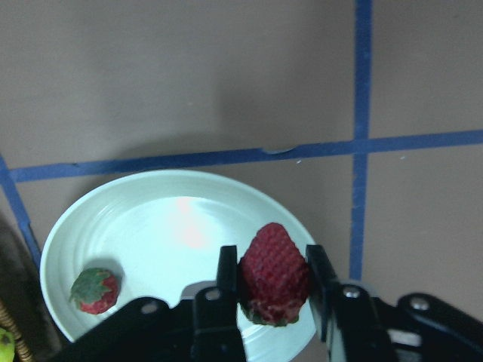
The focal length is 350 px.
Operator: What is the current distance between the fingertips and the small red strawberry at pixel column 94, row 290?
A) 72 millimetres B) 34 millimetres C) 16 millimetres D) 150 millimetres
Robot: D
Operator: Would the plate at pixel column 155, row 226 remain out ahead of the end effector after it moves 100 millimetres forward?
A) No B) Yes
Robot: A
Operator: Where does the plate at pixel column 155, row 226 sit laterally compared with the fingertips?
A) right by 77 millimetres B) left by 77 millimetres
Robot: B
